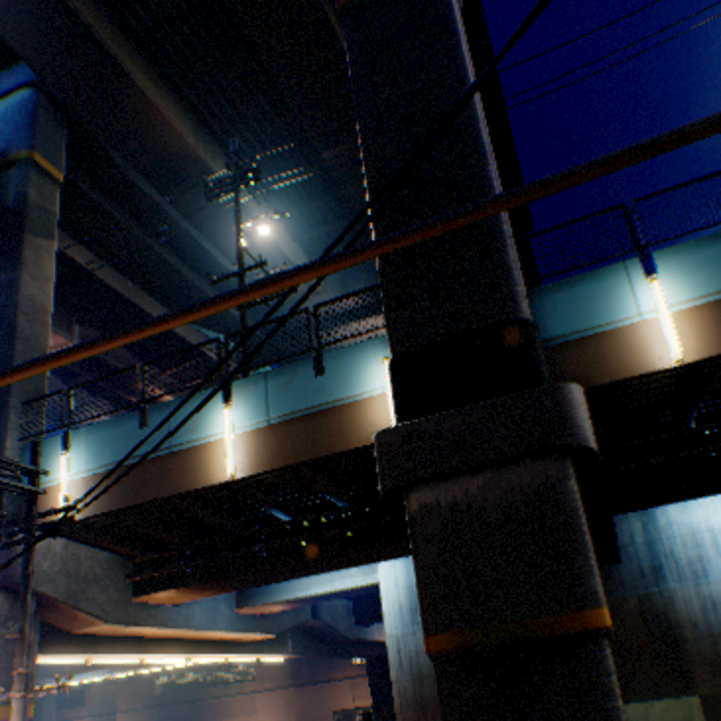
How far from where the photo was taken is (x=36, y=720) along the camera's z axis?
161 ft

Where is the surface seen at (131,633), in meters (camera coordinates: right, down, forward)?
(-7.33, 8.79, 19.51)

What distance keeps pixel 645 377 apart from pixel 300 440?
7499 millimetres

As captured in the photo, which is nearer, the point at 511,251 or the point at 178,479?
the point at 511,251

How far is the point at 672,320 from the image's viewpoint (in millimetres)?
12270

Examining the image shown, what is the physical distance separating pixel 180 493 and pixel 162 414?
226 cm

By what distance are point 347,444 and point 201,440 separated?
12.9 ft

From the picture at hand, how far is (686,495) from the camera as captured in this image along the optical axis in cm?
1505

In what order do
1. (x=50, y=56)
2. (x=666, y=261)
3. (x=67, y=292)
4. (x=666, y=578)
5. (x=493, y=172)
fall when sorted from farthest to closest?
(x=67, y=292)
(x=50, y=56)
(x=666, y=578)
(x=493, y=172)
(x=666, y=261)

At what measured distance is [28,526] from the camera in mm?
12482

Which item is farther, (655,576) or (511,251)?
(655,576)

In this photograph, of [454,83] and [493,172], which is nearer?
[493,172]

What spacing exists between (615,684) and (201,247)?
2542cm

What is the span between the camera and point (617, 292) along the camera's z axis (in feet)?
42.4

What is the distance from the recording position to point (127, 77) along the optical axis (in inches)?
911

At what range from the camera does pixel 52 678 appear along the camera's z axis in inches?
1598

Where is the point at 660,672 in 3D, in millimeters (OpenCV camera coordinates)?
(8798, 9119, 16751)

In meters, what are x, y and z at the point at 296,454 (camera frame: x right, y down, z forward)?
(-1.44, 2.21, 14.37)

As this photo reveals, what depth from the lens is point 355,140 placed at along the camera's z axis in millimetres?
26169

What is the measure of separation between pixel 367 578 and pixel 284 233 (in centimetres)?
1772

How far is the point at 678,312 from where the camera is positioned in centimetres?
1229

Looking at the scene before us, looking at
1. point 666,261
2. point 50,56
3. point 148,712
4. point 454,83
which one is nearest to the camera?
point 666,261

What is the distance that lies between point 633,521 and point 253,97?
2073 cm
